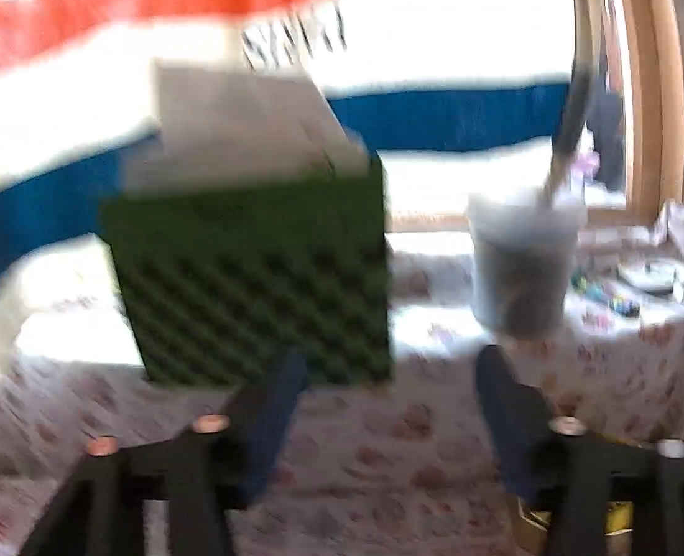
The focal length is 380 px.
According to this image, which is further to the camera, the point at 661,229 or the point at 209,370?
the point at 661,229

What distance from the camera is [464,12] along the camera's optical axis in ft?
0.648

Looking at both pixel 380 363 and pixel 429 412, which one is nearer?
pixel 380 363

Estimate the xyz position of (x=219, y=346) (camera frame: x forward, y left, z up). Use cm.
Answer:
(23.0, 7.8, -4.4)

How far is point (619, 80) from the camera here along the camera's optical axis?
0.336 meters

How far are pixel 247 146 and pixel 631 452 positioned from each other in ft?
0.703

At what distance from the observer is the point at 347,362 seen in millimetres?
232

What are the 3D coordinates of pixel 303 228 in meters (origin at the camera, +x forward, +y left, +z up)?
(0.198, 0.021, 0.026)

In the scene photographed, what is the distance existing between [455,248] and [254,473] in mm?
308

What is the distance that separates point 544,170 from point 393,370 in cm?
19.3

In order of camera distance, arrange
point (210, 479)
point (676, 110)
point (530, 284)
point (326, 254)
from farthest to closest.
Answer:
point (676, 110) > point (530, 284) > point (326, 254) > point (210, 479)

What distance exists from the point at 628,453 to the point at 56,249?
34.0 centimetres

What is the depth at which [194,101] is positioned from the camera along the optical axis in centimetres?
22.4

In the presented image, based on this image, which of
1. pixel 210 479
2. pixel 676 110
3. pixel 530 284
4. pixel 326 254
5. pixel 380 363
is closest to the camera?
pixel 210 479

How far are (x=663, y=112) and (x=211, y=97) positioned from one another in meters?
0.499

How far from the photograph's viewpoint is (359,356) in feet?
0.754

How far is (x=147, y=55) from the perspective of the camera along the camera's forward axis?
0.216 m

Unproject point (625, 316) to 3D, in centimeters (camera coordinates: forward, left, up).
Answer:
(25.8, -23.9, -3.8)

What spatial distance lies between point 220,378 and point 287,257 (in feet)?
0.328

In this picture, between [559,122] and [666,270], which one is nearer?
[559,122]

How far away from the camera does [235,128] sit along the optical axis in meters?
0.216

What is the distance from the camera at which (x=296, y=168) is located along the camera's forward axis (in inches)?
7.55

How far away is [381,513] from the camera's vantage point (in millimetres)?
279
